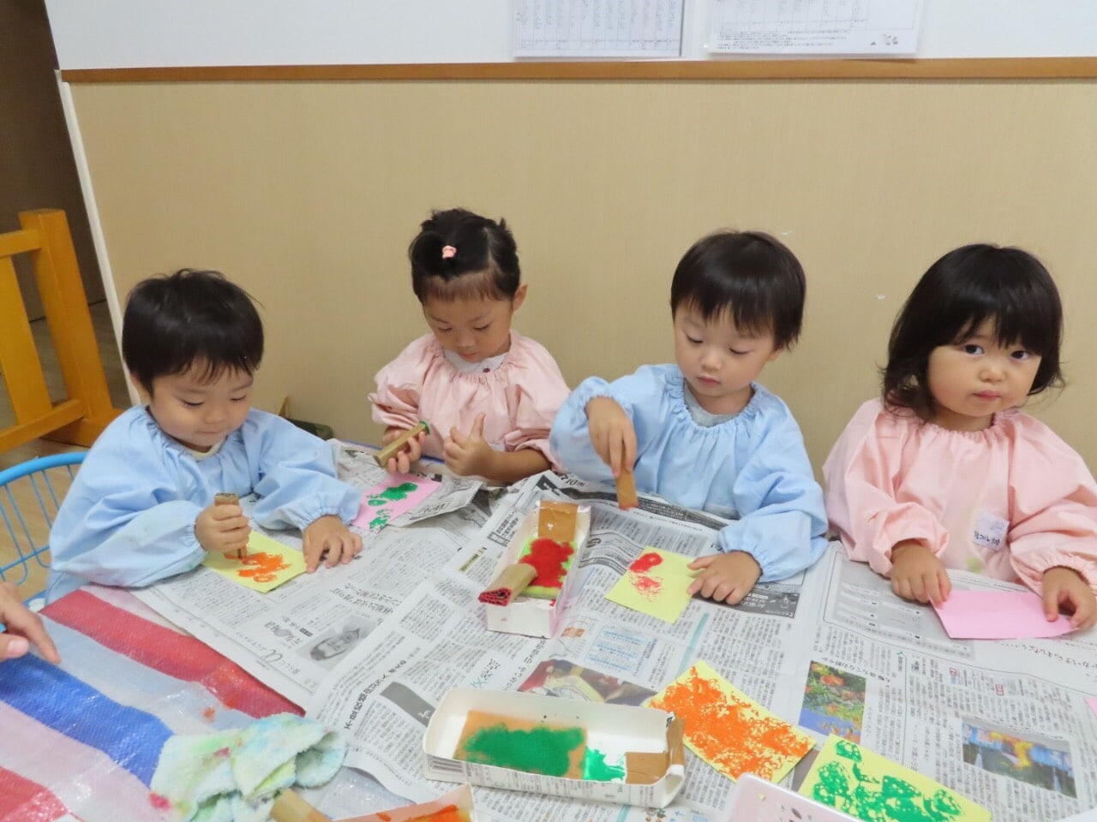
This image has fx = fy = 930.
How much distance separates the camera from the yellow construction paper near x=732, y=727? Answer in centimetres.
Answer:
70.7 centimetres.
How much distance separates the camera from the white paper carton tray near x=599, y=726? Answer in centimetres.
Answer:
70.5 centimetres.
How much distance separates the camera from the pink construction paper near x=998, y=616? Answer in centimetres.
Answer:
82.1 centimetres.
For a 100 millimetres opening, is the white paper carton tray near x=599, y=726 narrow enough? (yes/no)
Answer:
Yes.
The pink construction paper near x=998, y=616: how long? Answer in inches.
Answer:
4.6 inches.
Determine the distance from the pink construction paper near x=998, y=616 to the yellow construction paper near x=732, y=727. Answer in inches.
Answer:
11.3 inches.
